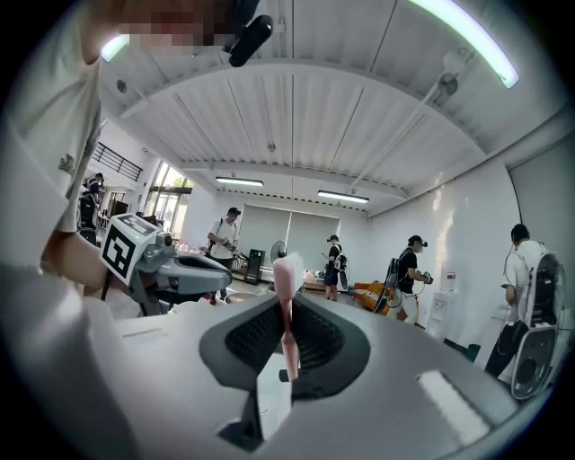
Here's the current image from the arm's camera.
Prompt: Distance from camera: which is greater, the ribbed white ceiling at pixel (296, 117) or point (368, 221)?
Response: point (368, 221)

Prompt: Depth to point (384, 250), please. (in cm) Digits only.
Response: 316.4

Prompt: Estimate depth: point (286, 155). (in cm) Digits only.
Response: 220.9

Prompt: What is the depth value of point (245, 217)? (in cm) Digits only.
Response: 444.5

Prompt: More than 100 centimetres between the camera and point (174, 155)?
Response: yes

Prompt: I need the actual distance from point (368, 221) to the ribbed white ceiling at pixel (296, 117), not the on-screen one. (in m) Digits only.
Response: 3.923

